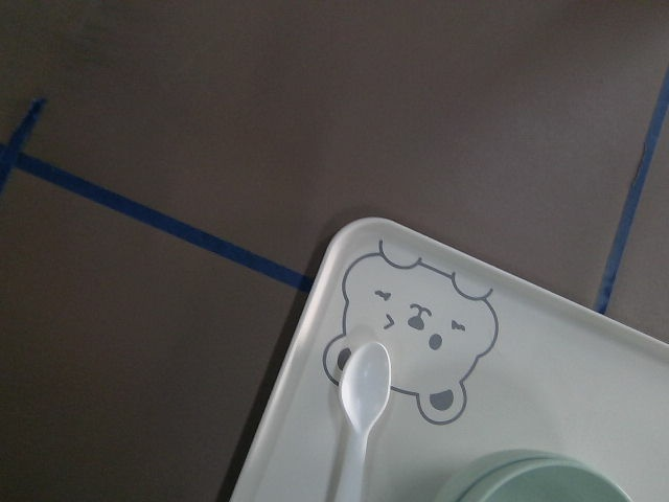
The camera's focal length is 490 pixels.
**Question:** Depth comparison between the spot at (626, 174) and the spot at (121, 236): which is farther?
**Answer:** the spot at (626, 174)

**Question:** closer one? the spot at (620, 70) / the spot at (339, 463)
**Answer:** the spot at (339, 463)

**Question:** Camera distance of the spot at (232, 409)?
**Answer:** about 30.5 centimeters

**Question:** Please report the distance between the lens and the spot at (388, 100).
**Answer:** about 33.8 centimeters

